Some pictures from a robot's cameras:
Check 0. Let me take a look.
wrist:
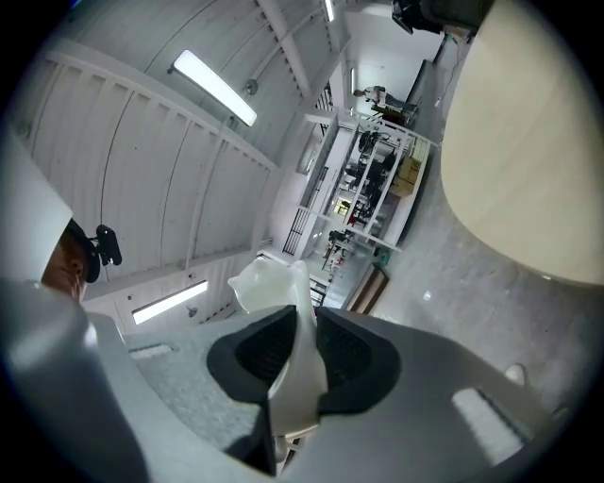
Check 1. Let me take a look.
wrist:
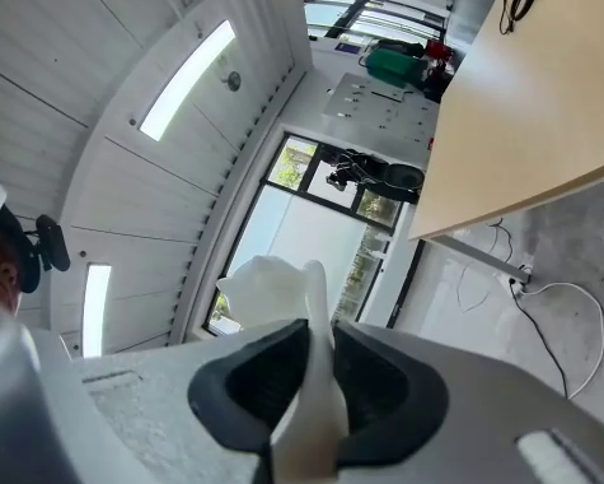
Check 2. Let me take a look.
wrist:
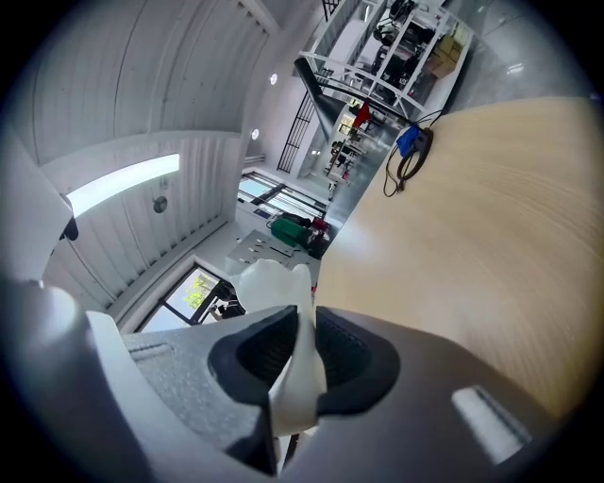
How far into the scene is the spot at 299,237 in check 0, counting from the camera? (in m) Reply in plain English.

The distance between the camera and the spot at 299,237 in check 0 comes out to 7.58 meters.

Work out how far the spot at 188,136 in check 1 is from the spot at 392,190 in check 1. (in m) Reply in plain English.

The straight-line distance between the spot at 188,136 in check 1 and the spot at 392,190 in check 1 is 2.41 meters.

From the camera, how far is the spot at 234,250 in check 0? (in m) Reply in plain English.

The z-distance from the camera to the spot at 234,250 in check 0 is 2.79 meters.

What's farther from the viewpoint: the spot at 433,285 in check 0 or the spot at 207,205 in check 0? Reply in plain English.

Checking the spot at 433,285 in check 0 against the spot at 207,205 in check 0, the farther from the camera turns out to be the spot at 207,205 in check 0.

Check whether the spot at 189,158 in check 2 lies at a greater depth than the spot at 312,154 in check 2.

No

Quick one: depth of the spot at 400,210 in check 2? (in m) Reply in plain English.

Relative to the camera, the spot at 400,210 in check 2 sits at a depth of 0.43 meters.

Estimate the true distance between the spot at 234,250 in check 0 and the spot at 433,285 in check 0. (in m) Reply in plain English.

The straight-line distance between the spot at 234,250 in check 0 and the spot at 433,285 in check 0 is 3.22 meters.

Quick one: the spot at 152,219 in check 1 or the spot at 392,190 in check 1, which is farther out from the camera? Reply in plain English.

From the camera's viewpoint, the farther of the spot at 392,190 in check 1 and the spot at 152,219 in check 1 is the spot at 392,190 in check 1.

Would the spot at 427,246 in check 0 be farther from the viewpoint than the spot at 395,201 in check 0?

No

